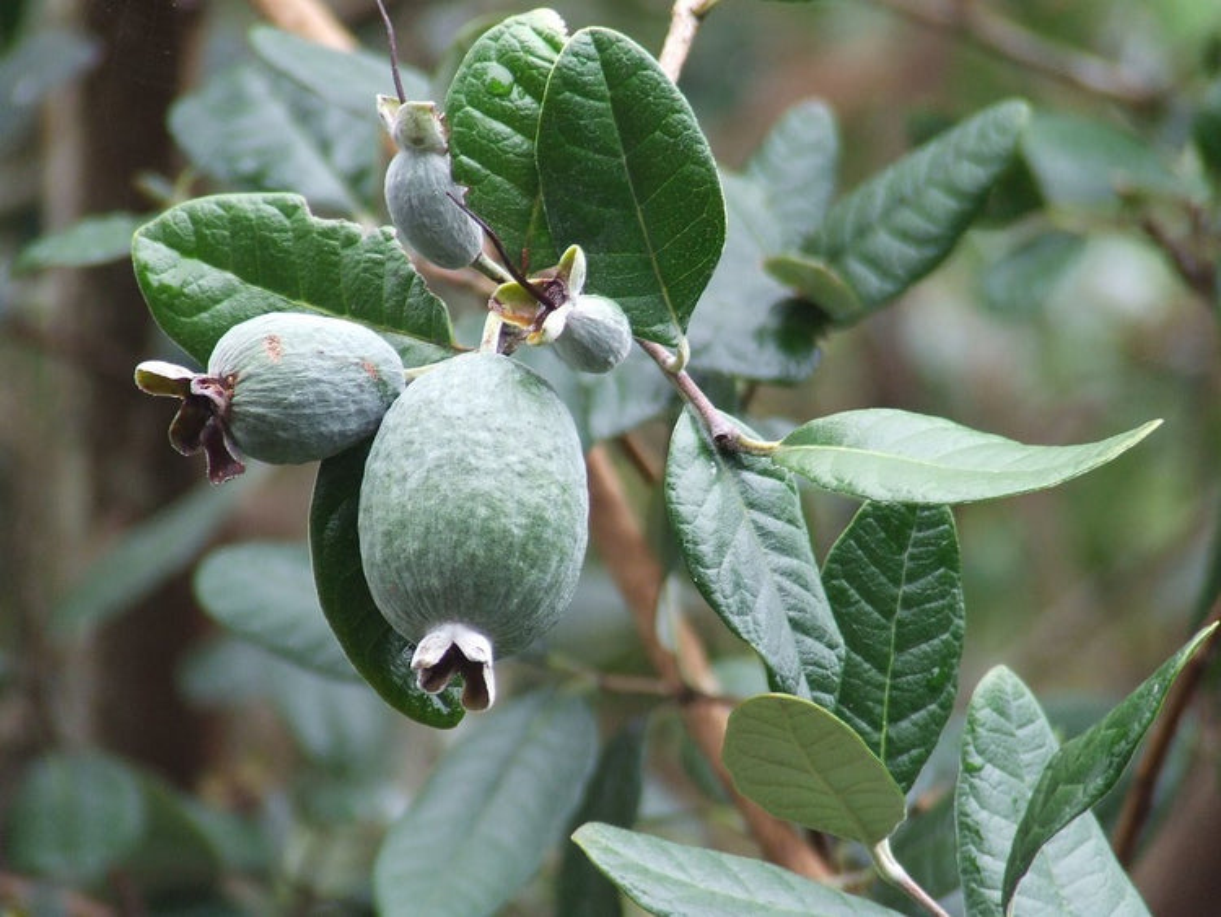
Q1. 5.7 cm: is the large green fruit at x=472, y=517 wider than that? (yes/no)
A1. no

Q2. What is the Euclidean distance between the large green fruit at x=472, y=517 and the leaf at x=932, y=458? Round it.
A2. 7 cm

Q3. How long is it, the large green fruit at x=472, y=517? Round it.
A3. 5 cm

